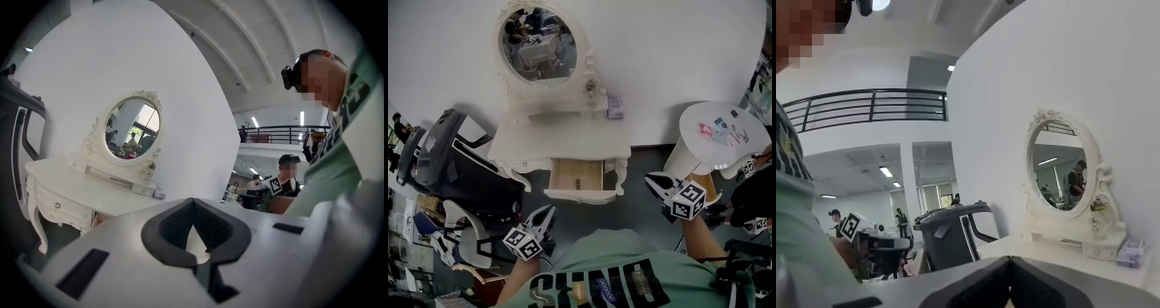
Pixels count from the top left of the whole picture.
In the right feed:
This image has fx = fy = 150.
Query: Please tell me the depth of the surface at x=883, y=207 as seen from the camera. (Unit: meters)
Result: 6.10 m
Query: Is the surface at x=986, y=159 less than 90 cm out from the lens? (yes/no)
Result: no
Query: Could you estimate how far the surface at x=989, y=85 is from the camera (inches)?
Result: 63 in
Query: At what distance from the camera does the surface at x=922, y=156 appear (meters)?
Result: 4.08 m
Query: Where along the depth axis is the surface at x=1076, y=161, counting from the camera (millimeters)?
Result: 652 mm
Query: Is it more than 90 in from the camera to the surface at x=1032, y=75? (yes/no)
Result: no
